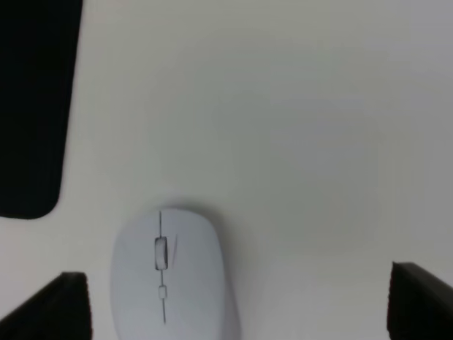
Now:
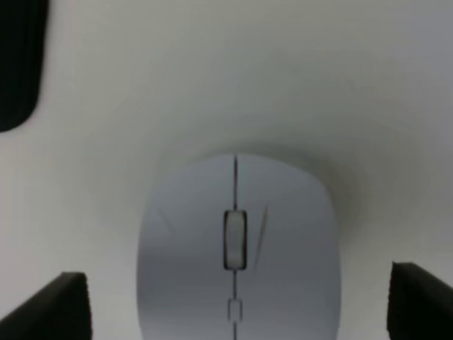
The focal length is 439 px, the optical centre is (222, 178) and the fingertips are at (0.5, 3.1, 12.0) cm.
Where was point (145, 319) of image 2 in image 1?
[114, 308]
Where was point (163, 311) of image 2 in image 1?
[123, 300]
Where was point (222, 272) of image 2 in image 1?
[154, 271]
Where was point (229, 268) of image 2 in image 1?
[158, 269]
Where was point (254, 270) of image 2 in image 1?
[172, 268]
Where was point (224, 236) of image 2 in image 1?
[155, 252]
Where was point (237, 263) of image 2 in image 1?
[163, 266]
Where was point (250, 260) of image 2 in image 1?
[169, 263]
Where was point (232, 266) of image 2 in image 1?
[160, 268]
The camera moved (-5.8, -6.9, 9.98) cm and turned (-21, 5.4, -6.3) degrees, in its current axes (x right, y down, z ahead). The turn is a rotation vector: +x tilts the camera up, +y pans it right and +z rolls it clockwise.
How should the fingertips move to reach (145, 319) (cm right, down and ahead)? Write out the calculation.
In image 1: (114, 308)
Lens distortion: small
Without the rotation = (114, 308) rotated by (21, -5.4, 6.3) degrees = (68, 130)
Parallax in y = 130 − 319 = -189 px
Pixels from centre = 130 − 178 = -48 px
Depth = (focal length × move down − pixels from centre × move ahead) ÷ parallax = (439 × (-6.9) − (-48) × 9.98) ÷ (-189) = (-3029.1 − (-479.04)) ÷ (-189) = -2550.06 ÷ (-189) = 13.5 cm
Right of the camera = (x − centre x) × depth ÷ focal length = (145 − 222) × 13.5 ÷ 439 = -2.4 cm
Down from the camera = (y − centre y) × depth ÷ focal length = (319 − 178) × 13.5 ÷ 439 = 4.3 cm
From the fingertips = (right, down, depth) − fingertips = (-2.4, 4.3, 13.5) − (0.5, 3.1, 12.0) = (-2.9, 1.2, 1.5) cm
Between the fingers? maybe
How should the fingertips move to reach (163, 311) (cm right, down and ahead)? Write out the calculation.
In image 1: (123, 300)
Lens distortion: small
Without the rotation = (123, 300) rotated by (21, -5.4, 6.3) degrees = (78, 123)
Parallax in y = 123 − 311 = -188 px
Pixels from centre = 123 − 178 = -55 px
Depth = (focal length × move down − pixels from centre × move ahead) ÷ parallax = (439 × (-6.9) − (-55) × 9.98) ÷ (-188) = (-3029.1 − (-548.9)) ÷ (-188) = -2480.2 ÷ (-188) = 13.2 cm
Right of the camera = (x − centre x) × depth ÷ focal length = (163 − 222) × 13.2 ÷ 439 = -1.8 cm
Down from the camera = (y − centre y) × depth ÷ focal length = (311 − 178) × 13.2 ÷ 439 = 4.0 cm
From the fingertips = (right, down, depth) − fingertips = (-1.8, 4.0, 13.2) − (0.5, 3.1, 12.0) = (-2.3, 0.9, 1.2) cm
Between the fingers? maybe
